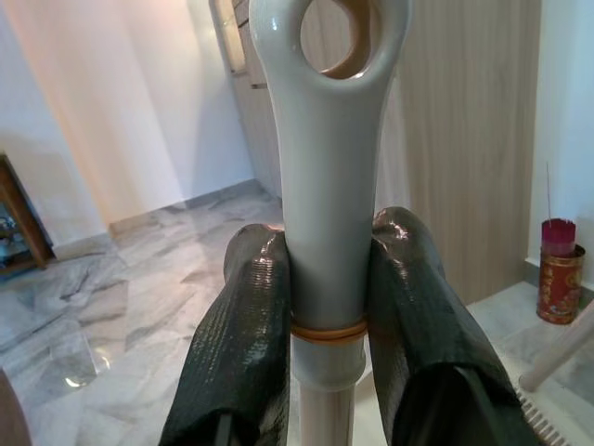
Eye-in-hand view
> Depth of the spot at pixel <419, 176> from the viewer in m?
The camera's distance to the spot at pixel <419, 176> comes out to 0.965 metres.
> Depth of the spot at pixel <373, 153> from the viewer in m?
The camera's distance to the spot at pixel <373, 153> comes out to 0.076 metres.
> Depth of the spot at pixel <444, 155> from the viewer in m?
The camera's distance to the spot at pixel <444, 155> comes out to 0.971 metres.
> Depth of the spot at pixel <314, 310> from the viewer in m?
The camera's distance to the spot at pixel <314, 310> comes out to 0.086 metres.
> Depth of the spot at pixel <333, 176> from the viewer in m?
The camera's distance to the spot at pixel <333, 176> comes out to 0.073 metres.
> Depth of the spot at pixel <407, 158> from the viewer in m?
The camera's distance to the spot at pixel <407, 158> comes out to 0.940 metres.
